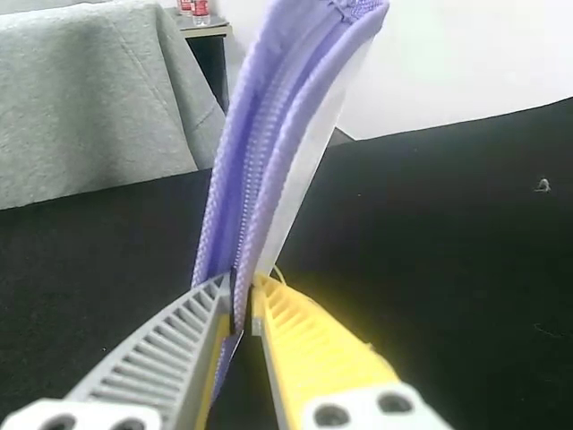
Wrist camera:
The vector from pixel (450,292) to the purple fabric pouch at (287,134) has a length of 23.3 cm.
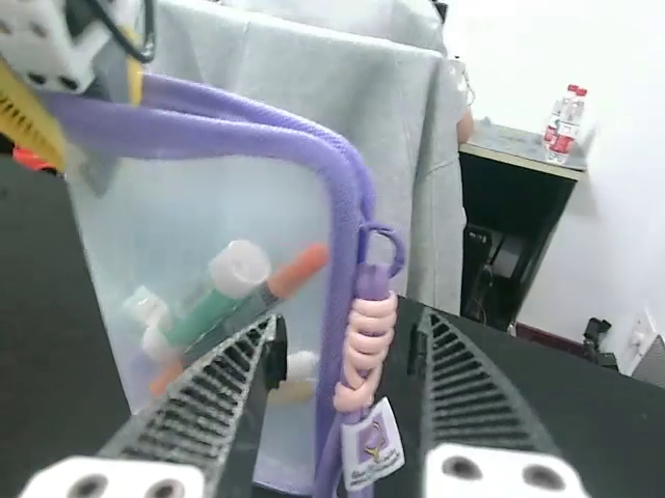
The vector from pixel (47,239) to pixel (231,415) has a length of 44.2 cm.
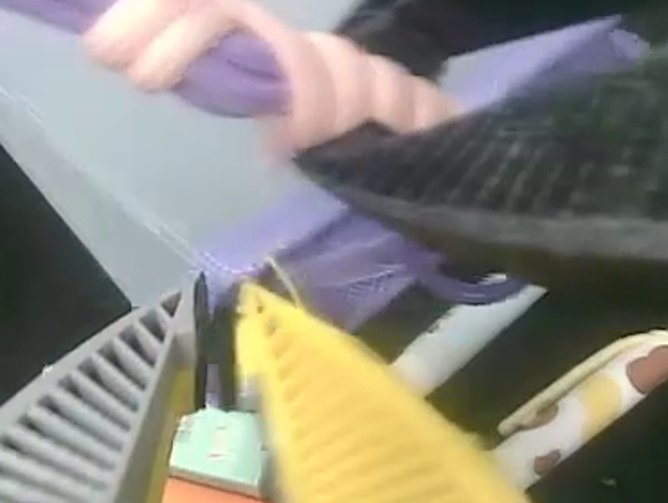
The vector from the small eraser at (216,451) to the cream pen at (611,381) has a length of 9.7 cm.
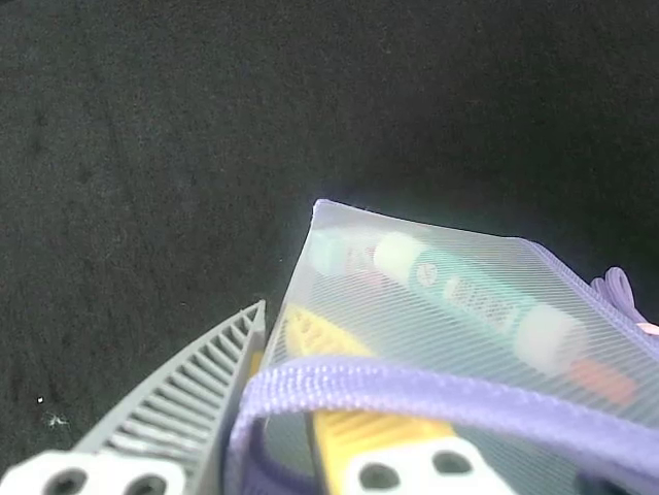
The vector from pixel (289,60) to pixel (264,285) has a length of 13.9 cm.
